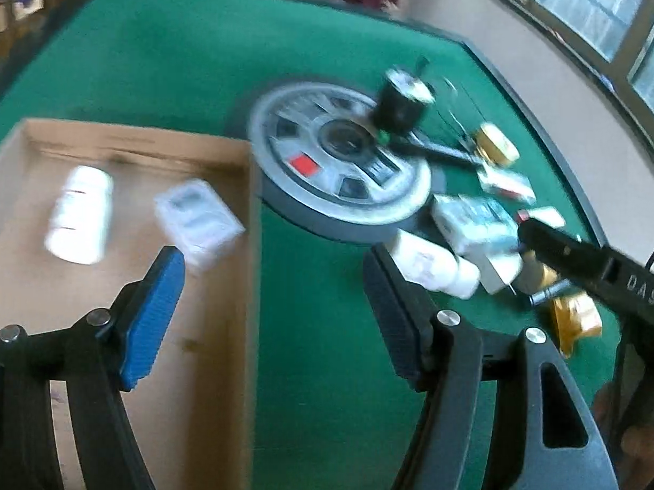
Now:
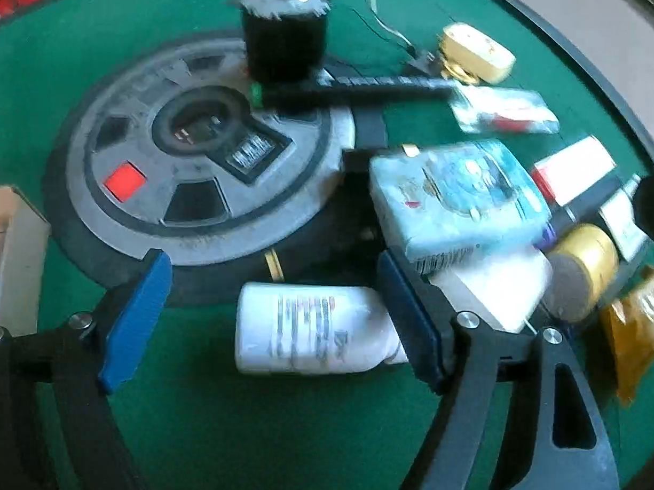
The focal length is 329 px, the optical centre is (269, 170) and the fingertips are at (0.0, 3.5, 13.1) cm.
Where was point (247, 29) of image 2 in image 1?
[382, 94]
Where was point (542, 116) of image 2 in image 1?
[526, 193]
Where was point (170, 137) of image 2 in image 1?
[328, 145]
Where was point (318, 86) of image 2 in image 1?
[416, 143]
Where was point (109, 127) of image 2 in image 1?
[283, 125]
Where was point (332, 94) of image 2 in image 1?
[420, 149]
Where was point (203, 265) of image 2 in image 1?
[362, 224]
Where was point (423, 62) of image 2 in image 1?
[468, 144]
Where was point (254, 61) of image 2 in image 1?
[381, 116]
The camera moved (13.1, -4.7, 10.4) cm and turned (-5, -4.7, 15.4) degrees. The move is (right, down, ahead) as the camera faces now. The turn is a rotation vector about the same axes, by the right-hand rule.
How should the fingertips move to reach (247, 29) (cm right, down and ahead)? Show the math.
In image 1: (382, 94)
Lens distortion: too large to triangulate
Depth by eye ≈ 19.3 cm
Right of the camera ≈ -1.4 cm
Down from the camera ≈ -8.9 cm
From the fingertips = (right, down, depth) − fingertips = (-1.4, -8.9, 19.3) − (0.0, 3.5, 13.1) = (-1.4, -12.4, 6.2) cm
Between the fingers? no
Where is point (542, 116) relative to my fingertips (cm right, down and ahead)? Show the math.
In image 1: (526, 193)
Lens distortion: too large to triangulate
Depth by eye ≈ 17.7 cm
Right of the camera ≈ 20.0 cm
Down from the camera ≈ -4.0 cm
From the fingertips = (right, down, depth) − fingertips = (20.0, -4.0, 17.7) − (0.0, 3.5, 13.1) = (20.0, -7.5, 4.6) cm
Between the fingers? no
